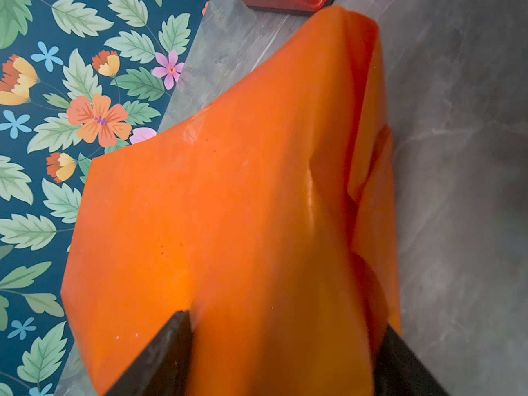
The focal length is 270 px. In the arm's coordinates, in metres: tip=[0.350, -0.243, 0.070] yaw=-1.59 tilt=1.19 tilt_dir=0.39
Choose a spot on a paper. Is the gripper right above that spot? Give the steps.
Paper: at (225, 200)
Where the gripper would land: (276, 331)
Error right in the image ≈ -0.004 m
Error up in the image ≈ 0.041 m
Image right, in the arm's axes = (cos(yaw), sin(yaw)) = (cos(-1.59), sin(-1.59)) = (-0.019, -1.000)
Image up, in the arm's axes = (-sin(yaw), cos(yaw)) = (1.000, -0.019)
Move = error right × image right + error up × image up = -0.004 × (-0.019, -1.000) + 0.041 × (1.000, -0.019) = (0.041, 0.003) m
New position = tip + move = (0.350, -0.243) + (0.041, 0.003) = (0.391, -0.240) m
Length of the move = √(0.041² + 0.003²) = 0.041 m
Lined up (within 0.02 m)? 0.041 ≥ 0.02, so no
